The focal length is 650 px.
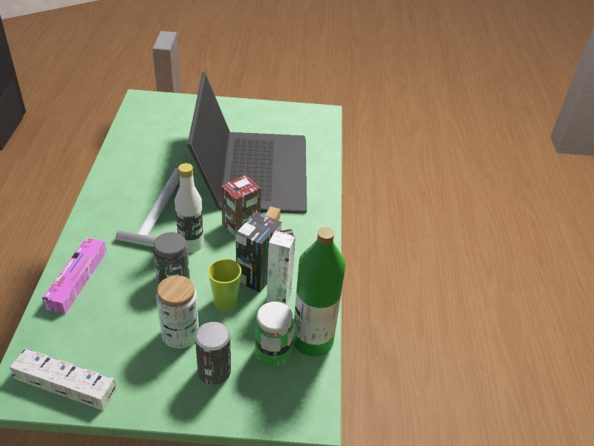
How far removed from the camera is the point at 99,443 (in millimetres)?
2023

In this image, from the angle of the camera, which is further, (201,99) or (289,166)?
(289,166)

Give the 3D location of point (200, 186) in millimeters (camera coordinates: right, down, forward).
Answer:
(-256, -97, 1714)

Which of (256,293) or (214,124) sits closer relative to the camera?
(256,293)

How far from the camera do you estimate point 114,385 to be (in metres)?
1.237

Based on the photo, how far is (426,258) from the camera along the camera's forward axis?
8.872ft

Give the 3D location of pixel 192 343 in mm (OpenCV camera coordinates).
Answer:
(-215, 249, 1334)

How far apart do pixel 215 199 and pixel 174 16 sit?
9.612 ft

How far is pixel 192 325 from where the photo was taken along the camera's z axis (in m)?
1.298

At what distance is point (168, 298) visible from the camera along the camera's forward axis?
123.8 centimetres

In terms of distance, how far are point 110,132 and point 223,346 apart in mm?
920

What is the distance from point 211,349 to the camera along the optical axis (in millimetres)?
1191

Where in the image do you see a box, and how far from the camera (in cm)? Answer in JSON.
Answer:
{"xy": [64, 378], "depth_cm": 122.0}

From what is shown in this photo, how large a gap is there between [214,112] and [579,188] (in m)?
2.081

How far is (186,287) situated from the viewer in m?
1.261

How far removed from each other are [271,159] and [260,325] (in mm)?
665

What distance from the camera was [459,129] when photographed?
11.230ft

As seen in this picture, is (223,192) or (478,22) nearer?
(223,192)
